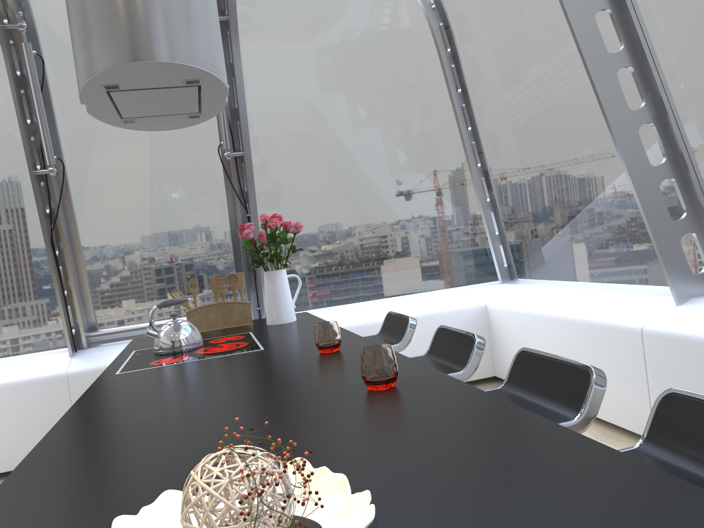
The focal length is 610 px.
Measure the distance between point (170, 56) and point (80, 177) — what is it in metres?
2.44

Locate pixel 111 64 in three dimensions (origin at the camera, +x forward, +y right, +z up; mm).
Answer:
(2113, -835, 690)

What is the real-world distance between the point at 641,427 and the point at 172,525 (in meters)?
2.90

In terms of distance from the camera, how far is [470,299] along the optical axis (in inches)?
191

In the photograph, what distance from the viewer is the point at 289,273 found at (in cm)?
483

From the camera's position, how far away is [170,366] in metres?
2.31

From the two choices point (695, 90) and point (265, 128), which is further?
point (265, 128)

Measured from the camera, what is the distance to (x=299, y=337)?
263 cm

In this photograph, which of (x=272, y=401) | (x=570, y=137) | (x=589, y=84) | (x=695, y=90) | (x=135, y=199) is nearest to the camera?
(x=272, y=401)

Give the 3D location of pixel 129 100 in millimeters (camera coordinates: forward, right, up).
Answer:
(2539, -926, 680)

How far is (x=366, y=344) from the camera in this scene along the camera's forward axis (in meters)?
2.24

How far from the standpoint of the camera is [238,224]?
448 centimetres

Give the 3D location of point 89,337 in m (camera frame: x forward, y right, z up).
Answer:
(4.40, -1.90, -0.53)

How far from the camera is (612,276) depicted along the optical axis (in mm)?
4007

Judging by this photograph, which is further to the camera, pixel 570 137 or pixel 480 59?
pixel 480 59

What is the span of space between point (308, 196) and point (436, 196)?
3.51ft

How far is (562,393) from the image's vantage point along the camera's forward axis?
1.55 m

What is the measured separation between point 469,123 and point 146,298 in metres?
2.84

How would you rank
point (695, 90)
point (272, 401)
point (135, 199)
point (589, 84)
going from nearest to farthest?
point (272, 401) → point (695, 90) → point (589, 84) → point (135, 199)

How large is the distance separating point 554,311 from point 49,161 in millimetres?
3342

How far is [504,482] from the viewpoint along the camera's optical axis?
2.88ft

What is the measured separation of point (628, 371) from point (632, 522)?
2.71 metres

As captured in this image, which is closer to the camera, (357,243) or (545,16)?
(545,16)
